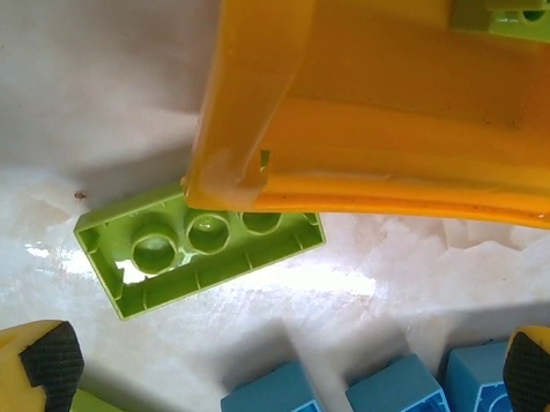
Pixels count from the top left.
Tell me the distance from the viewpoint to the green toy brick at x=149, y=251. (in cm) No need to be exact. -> It's roughly 13 cm from the lens.
